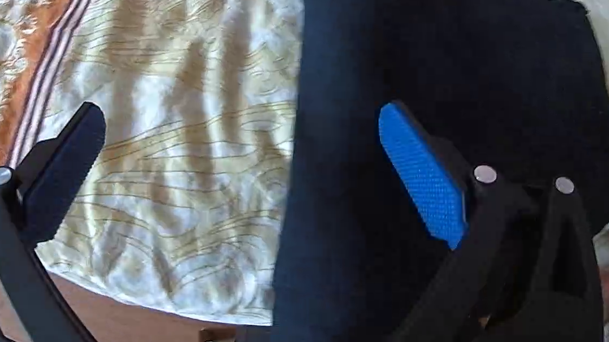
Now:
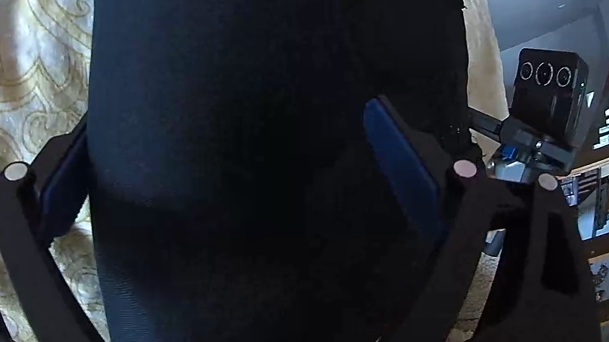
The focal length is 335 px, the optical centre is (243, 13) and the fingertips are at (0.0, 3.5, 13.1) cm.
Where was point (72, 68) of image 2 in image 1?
[286, 50]
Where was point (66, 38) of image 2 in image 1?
[282, 34]
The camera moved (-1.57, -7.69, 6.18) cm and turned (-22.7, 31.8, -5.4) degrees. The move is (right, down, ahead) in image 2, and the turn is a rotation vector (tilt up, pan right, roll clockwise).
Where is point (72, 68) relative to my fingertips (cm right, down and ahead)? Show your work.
Same point in image 1: (286, 50)
Lens distortion: large, but it has little effect on this depth
Without the rotation = (286, 50) rotated by (22.7, -31.8, 5.4) degrees = (89, -98)
Shift in y = -98 - 68 = -166 px
Pixels from centre = -98 - 13 = -111 px
Depth = (focal length · move down - pixels from centre · move ahead) / shift = (335 · (-7.69) - (-111) · 6.18) / (-166) = (-2576.15 - (-685.98)) / (-166) = -1890.17 / (-166) = 11.4 cm
Right of the camera ≈ -6.5 cm
Down from the camera ≈ 2.1 cm
Offset = (right, down, depth) - fingertips = (-6.5, 2.1, 11.4) - (0.0, 3.5, 13.1) = (-6.5, -1.4, -1.7) cm
Between the fingers? no
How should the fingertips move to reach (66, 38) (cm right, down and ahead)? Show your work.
Same point in image 1: (282, 34)
Lens distortion: large, but it has little effect on this depth
Without the rotation = (282, 34) rotated by (22.7, -31.8, 5.4) degrees = (84, -118)
Shift in y = -118 - 38 = -156 px
Pixels from centre = -118 - 13 = -131 px
Depth = (focal length · move down - pixels from centre · move ahead) / shift = (335 · (-7.69) - (-131) · 6.18) / (-156) = (-2576.15 - (-809.58)) / (-156) = -1766.57 / (-156) = 11.3 cm
Right of the camera ≈ -6.7 cm
Down from the camera ≈ 0.9 cm
Offset = (right, down, depth) - fingertips = (-6.7, 0.9, 11.3) - (0.0, 3.5, 13.1) = (-6.7, -2.6, -1.8) cm
Between the fingers? no
